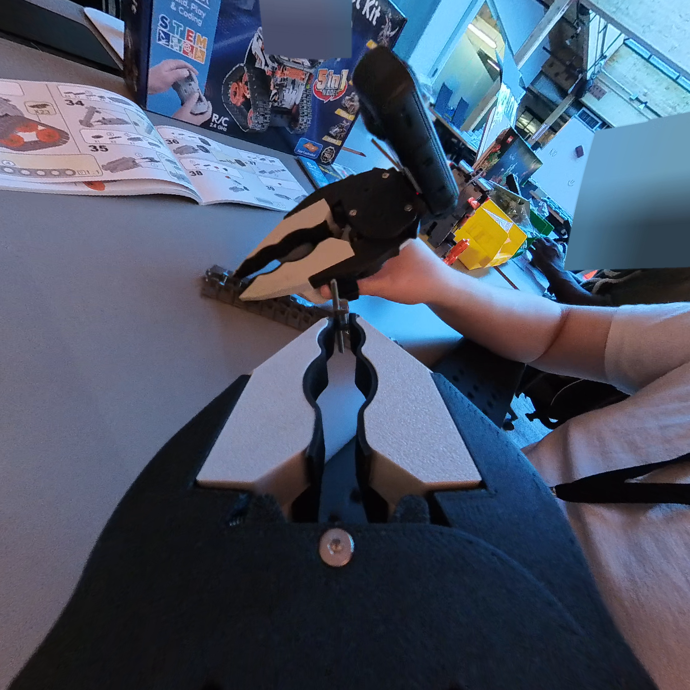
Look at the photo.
depth of the open instruction booklet @ (112,142): 25 centimetres
depth of the point at (444,1): 461 centimetres
depth of the point at (363,392): 11 centimetres
depth of the point at (119,317): 19 centimetres
depth of the point at (426,448): 7 centimetres
depth of the point at (248,203): 33 centimetres
spatial distance the point at (564,449) to the open instruction booklet @ (112,142): 53 centimetres
